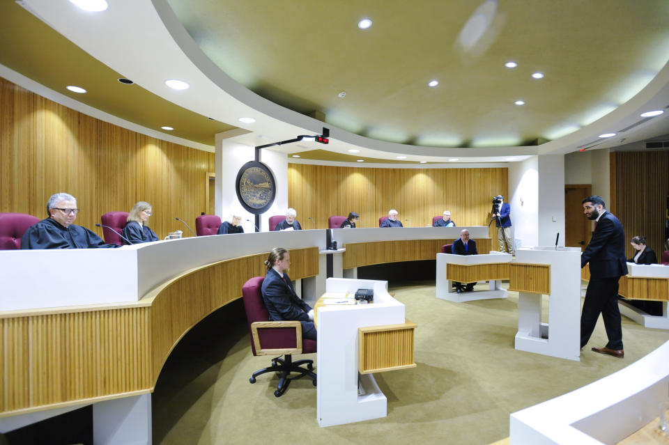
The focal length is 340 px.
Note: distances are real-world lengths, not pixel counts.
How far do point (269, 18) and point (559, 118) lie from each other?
637 cm

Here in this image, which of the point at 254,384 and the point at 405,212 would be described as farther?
the point at 405,212

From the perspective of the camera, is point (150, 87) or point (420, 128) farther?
point (420, 128)

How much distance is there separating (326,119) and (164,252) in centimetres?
514

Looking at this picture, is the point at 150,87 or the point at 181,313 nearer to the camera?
the point at 181,313

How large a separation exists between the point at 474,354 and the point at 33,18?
16.5 feet

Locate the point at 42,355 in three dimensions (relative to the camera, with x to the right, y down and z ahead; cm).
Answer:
(-147, 67, 172)

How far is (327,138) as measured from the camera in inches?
249

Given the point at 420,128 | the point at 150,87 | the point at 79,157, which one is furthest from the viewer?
the point at 420,128

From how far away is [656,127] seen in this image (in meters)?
6.56

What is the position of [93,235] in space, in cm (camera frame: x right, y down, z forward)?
(-212, 12, 301)

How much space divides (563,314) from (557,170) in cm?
600

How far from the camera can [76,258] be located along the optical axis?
71.3 inches

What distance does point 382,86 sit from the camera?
17.5 feet

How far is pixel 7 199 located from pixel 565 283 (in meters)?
5.88

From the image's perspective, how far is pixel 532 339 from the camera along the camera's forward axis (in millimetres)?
3844

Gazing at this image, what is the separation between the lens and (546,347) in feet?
12.3

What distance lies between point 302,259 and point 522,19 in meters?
4.13

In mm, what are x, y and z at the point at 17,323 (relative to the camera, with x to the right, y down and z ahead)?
(-1546, 493, 1669)

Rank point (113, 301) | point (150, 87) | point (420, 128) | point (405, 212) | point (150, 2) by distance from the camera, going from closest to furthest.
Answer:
point (113, 301), point (150, 2), point (150, 87), point (420, 128), point (405, 212)

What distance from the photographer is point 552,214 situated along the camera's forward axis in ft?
27.1

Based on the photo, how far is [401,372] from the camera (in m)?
3.34

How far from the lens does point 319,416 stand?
2.46 m
